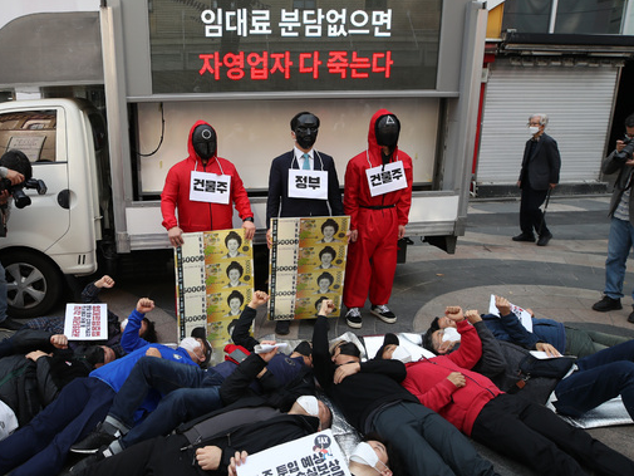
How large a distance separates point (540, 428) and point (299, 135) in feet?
10.2

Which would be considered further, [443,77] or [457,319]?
[443,77]

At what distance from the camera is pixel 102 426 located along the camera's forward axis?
329cm

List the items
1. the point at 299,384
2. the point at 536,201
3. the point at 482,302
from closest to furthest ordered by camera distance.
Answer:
the point at 299,384
the point at 482,302
the point at 536,201

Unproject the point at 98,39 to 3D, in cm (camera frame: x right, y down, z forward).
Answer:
(-211, -192, 530)

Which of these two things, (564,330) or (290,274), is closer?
(564,330)

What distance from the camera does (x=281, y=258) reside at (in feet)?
17.2

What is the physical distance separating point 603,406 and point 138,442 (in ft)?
10.7

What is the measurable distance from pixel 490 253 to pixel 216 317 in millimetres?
4997

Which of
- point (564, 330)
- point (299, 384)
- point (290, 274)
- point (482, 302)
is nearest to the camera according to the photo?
point (299, 384)

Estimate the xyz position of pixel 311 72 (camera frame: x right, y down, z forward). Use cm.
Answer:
(-5, -154, 513)

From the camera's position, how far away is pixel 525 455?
317 centimetres

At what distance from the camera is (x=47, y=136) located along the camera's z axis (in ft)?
18.0

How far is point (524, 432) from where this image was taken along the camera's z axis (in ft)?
10.6

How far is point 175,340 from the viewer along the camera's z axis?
204 inches

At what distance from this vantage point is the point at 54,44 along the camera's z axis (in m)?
5.27

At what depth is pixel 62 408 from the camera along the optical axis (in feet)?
10.8

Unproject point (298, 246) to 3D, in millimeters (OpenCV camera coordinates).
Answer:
(-183, 85, 5247)

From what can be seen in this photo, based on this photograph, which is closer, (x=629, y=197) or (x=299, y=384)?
(x=299, y=384)

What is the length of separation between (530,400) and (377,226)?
7.29 feet

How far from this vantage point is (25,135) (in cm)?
545

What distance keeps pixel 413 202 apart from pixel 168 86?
8.59 feet

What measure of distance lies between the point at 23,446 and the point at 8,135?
3.51 metres
